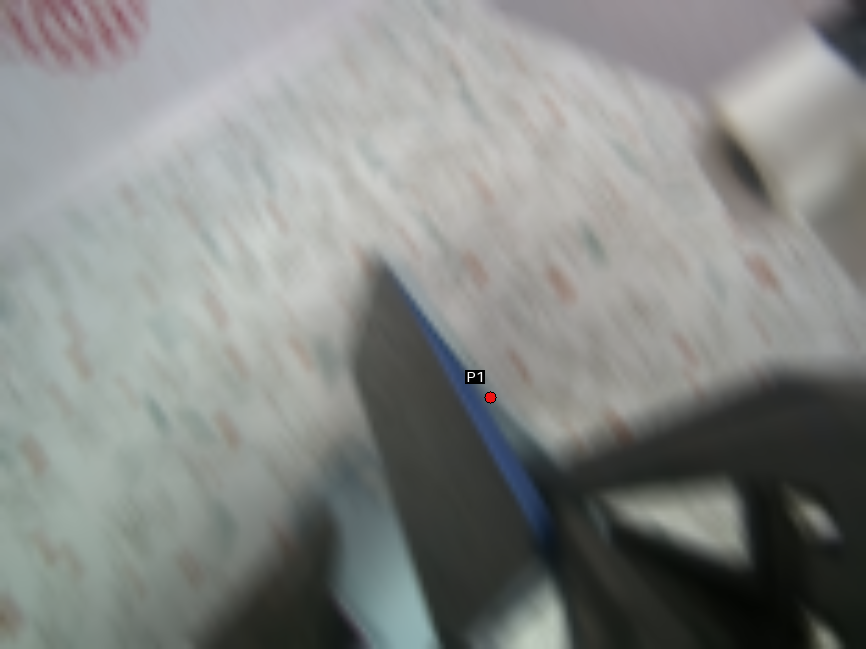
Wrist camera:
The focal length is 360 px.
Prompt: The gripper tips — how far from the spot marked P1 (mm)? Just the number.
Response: 40

